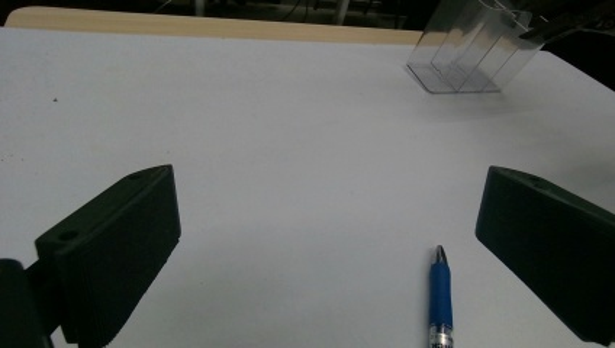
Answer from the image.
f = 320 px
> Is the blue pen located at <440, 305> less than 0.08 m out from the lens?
No
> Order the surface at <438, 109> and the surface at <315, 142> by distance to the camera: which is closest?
The surface at <315, 142>
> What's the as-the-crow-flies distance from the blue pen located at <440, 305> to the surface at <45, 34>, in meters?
0.390 m
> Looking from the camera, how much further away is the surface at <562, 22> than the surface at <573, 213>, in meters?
0.220 m
